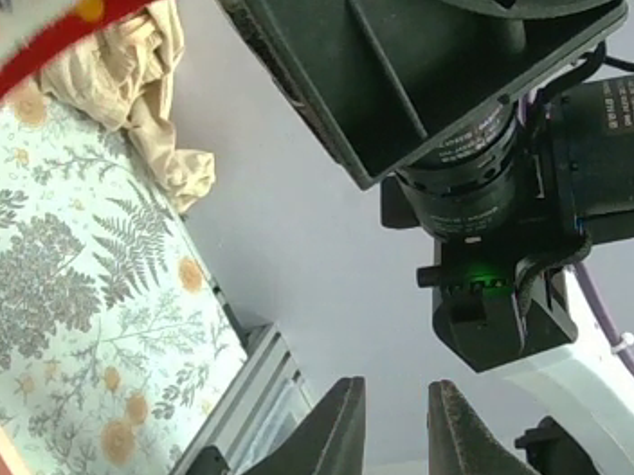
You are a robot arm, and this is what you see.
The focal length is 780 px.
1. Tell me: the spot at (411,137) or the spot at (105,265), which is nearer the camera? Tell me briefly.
That would be the spot at (411,137).
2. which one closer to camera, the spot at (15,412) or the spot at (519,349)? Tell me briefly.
Looks like the spot at (519,349).
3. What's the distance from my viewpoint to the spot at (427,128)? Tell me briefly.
The camera is 23.5 centimeters from the spot at (427,128).
